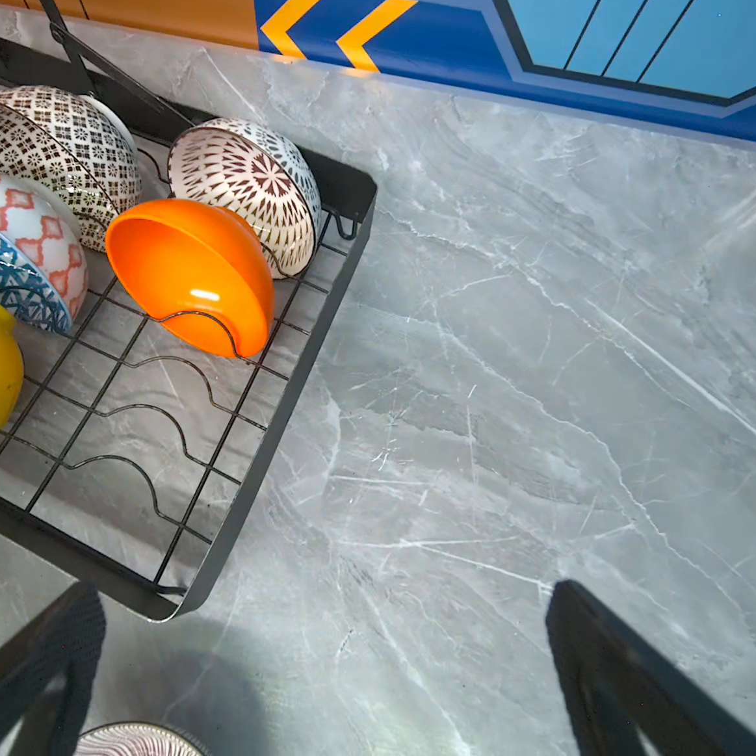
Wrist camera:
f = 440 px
(1) Which side would I find the black-patterned white bowl at (x=236, y=166) on relative to my fingers, left or right?
Solution: left
(2) teleop check: sideways distance from claw to the dish rack at (x=123, y=467)?
Solution: left 14.8 cm
(3) Robot, how far forward along the gripper's axis is the black-patterned white bowl at (x=236, y=166) from your fingertips?
Solution: 22.8 cm
